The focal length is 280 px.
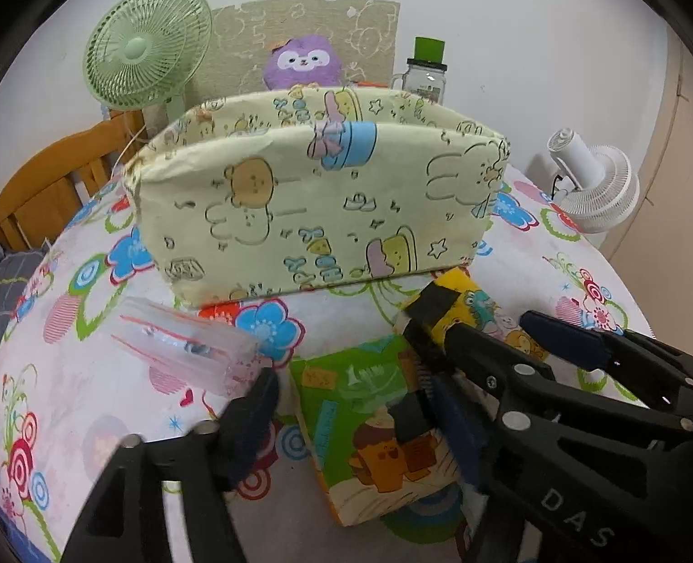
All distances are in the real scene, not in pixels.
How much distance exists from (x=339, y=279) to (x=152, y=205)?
109 millimetres

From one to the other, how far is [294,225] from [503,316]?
0.382ft

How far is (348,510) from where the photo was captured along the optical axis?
3.31 inches

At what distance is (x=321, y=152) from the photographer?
104 mm

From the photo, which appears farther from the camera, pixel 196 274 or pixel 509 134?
pixel 509 134

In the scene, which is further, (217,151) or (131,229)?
(131,229)

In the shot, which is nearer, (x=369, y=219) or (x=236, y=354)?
(x=236, y=354)

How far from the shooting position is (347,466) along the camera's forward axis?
97 millimetres

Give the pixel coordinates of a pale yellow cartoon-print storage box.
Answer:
[314, 209]

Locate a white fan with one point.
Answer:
(596, 183)

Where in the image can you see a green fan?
[146,50]

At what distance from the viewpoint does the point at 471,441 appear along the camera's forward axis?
0.060m

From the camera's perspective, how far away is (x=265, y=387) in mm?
95

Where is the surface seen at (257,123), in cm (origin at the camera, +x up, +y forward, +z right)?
(14.0, 20.9, -7.8)

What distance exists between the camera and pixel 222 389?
0.107 meters

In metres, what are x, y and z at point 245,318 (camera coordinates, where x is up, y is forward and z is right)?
(-0.021, 0.155, -0.059)

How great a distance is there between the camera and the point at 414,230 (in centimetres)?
14.9

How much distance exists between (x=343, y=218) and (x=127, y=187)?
0.101 m

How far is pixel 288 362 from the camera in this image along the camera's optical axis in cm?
13.7

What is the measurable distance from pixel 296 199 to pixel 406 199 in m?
0.053

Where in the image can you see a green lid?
(430, 51)

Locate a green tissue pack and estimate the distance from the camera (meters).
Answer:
(373, 437), 0.105 meters

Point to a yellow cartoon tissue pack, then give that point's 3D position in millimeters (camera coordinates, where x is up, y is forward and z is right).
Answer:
(469,310), at (-14, 134, 63)
